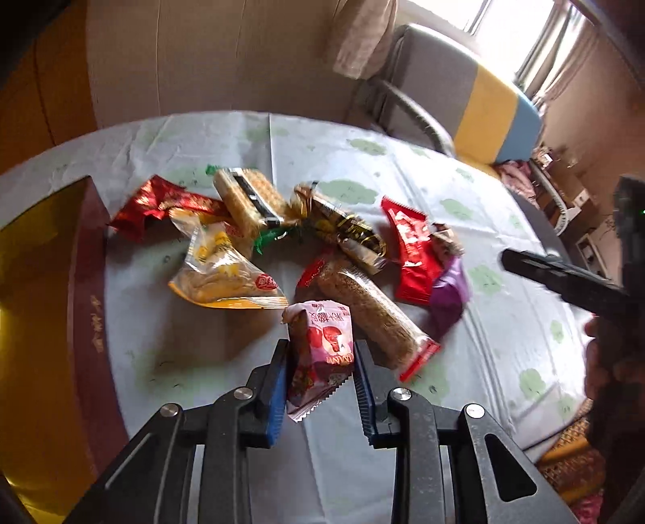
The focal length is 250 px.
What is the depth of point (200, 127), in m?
0.275
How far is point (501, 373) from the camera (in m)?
0.197
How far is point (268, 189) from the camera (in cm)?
20.8
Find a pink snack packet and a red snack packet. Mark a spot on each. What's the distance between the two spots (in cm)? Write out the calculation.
Pink snack packet: pixel (321, 339), depth ≈ 9.5 cm
Red snack packet: pixel (422, 268), depth ≈ 21.8 cm
Offset in the image plane ≈ 10.1 cm
Depth offset = 21.8 − 9.5 = 12.3 cm
Straight-line distance = √(offset in the image plane² + depth offset²) = √(10.1² + 12.3²) = 15.9 cm
